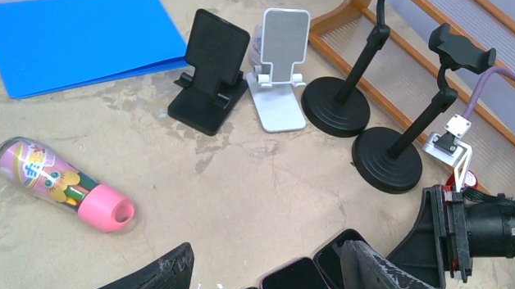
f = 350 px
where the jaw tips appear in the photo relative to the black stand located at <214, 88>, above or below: Below.
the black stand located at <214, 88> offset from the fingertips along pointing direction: 30.9 cm.
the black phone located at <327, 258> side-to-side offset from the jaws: 4.9 cm right.
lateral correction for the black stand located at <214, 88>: Left.
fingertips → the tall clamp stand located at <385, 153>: 40.4 cm.
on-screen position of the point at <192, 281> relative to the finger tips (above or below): Below.
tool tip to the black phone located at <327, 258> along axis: 14.1 cm.
